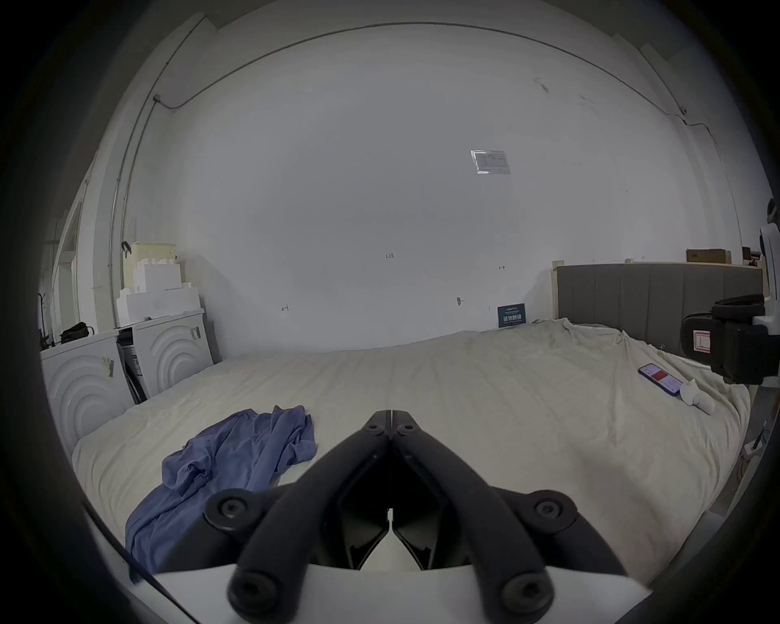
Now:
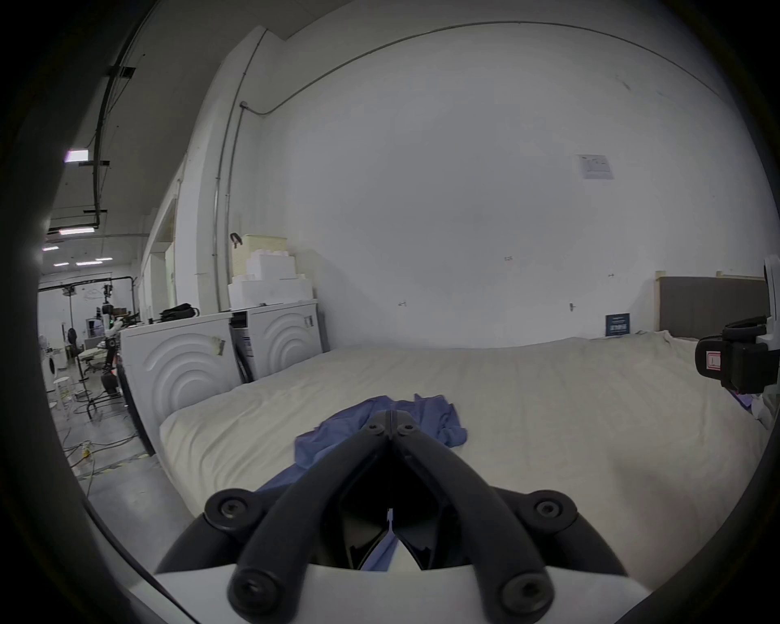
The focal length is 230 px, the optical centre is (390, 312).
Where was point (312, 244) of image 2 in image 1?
[199, 250]
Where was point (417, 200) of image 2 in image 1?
[299, 199]
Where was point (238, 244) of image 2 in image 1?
[128, 253]
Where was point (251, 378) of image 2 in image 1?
[144, 398]
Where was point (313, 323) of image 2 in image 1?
[200, 334]
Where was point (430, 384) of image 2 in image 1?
[298, 392]
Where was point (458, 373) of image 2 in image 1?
[330, 379]
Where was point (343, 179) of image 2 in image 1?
[232, 179]
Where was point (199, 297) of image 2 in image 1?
[96, 313]
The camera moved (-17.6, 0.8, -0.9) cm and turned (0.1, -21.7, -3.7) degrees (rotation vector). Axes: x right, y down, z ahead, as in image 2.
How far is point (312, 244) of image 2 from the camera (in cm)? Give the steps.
Same point in image 1: (199, 250)
Lens distortion: too large to triangulate
Depth by eye ~ 164.0 cm
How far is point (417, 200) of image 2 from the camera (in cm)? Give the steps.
Same point in image 1: (299, 199)
Lens distortion: too large to triangulate
Depth by eye ~ 127.0 cm
